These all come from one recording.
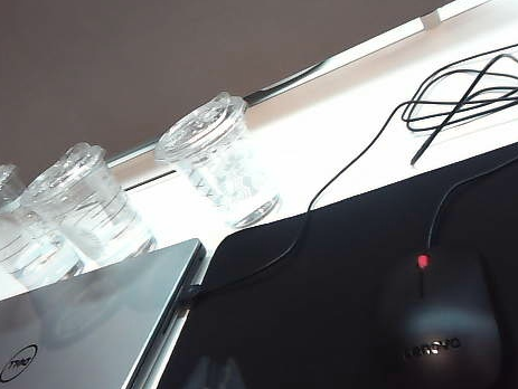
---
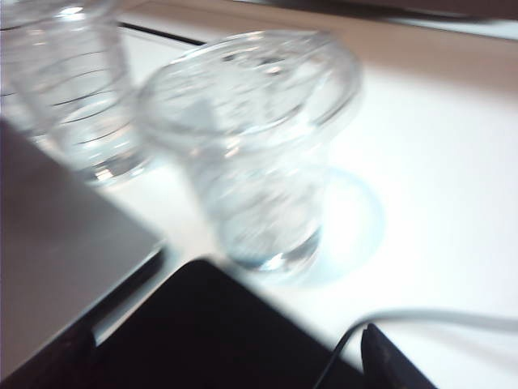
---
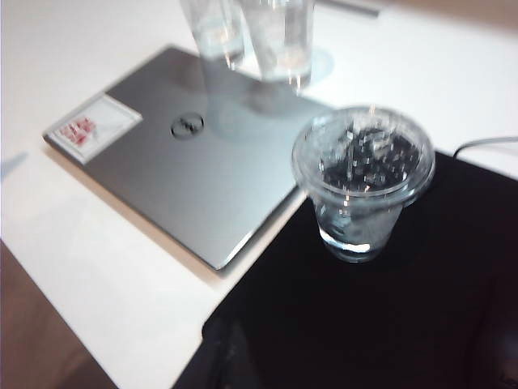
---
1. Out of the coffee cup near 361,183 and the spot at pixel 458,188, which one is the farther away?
spot at pixel 458,188
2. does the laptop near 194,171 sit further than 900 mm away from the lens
no
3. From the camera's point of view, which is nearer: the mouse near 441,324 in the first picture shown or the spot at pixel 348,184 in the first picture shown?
mouse near 441,324 in the first picture shown
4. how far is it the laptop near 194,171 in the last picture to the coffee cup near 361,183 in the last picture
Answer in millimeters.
208
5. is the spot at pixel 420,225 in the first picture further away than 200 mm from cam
yes
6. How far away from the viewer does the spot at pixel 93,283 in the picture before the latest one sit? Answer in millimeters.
201
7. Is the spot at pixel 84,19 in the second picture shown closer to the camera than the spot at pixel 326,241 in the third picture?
yes
